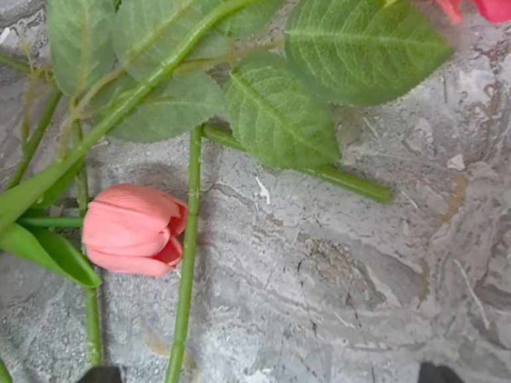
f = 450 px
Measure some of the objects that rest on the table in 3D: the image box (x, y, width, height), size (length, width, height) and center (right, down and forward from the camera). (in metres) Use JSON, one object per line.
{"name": "pink tulip", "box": [82, 185, 106, 91], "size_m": [0.035, 0.033, 0.034], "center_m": [-0.049, 0.014, 0.207]}

